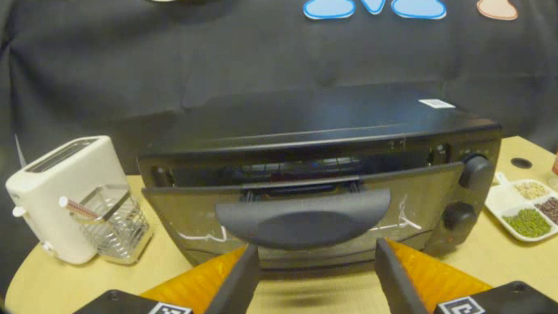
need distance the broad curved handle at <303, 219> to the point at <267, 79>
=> ~47.1 centimeters
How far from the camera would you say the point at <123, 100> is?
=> ~55.2 centimeters
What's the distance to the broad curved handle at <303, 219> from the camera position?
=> ~14.4 centimeters
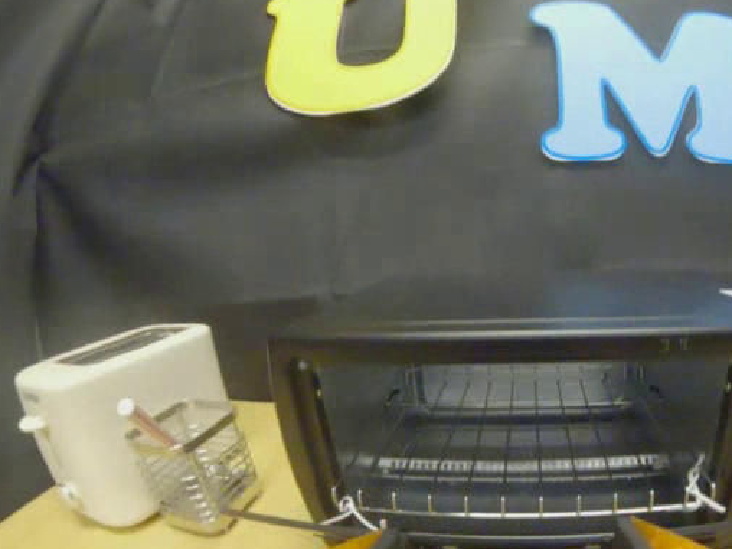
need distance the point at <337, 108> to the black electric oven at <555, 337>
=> ~54.3 centimeters
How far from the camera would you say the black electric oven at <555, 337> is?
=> ~22.3 centimeters
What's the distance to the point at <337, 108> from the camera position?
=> ~64.1 centimeters
